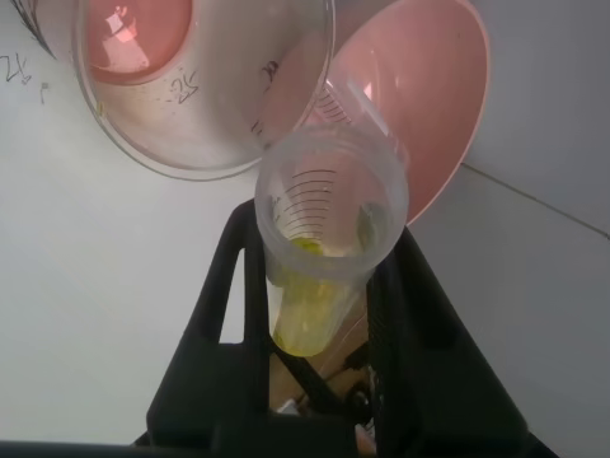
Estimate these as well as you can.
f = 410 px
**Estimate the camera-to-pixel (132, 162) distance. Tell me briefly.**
Pixel (132, 162) appears at a camera distance of 23 cm.

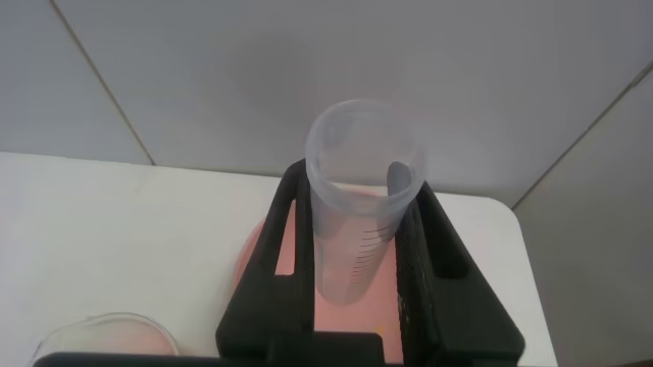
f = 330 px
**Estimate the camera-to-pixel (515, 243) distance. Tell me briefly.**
Pixel (515, 243) appears at a camera distance of 32 cm.

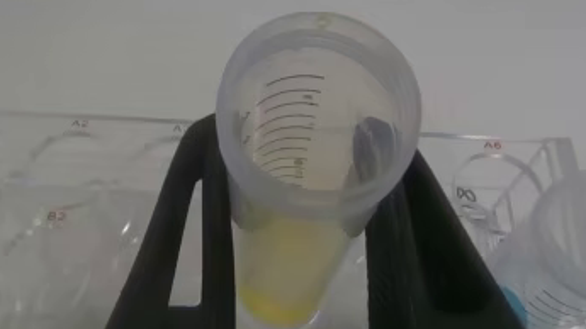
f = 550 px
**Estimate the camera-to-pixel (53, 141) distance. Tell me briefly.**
Pixel (53, 141) appears at a camera distance of 26 cm.

